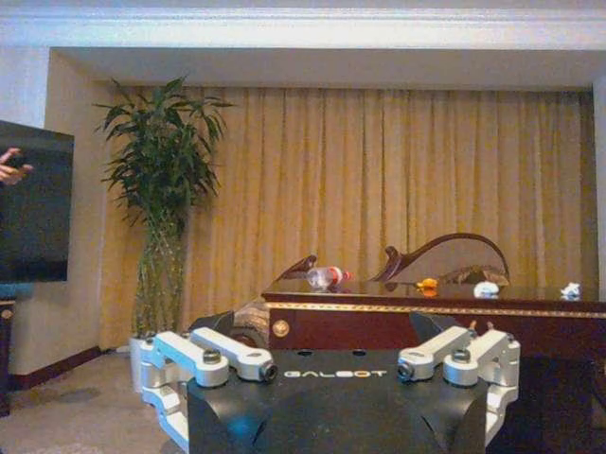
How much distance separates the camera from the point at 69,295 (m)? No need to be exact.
2.75
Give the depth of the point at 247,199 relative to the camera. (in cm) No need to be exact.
316
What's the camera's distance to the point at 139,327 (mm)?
2396
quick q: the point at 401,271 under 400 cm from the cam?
Yep
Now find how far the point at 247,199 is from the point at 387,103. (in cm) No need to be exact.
144
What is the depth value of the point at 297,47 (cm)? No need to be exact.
244
